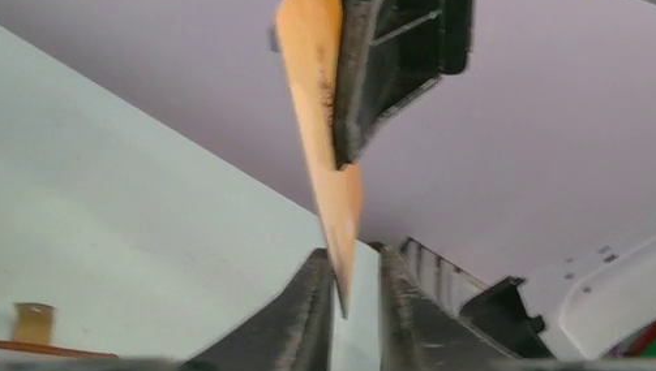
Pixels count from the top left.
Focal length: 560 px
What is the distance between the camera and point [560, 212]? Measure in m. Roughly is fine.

around 0.69 m

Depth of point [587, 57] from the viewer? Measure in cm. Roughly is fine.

around 61 cm

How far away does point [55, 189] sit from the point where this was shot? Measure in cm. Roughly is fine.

around 48 cm

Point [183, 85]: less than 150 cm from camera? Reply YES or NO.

YES

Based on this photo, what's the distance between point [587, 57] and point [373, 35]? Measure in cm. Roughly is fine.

around 54 cm

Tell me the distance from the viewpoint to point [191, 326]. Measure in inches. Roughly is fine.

around 17 in

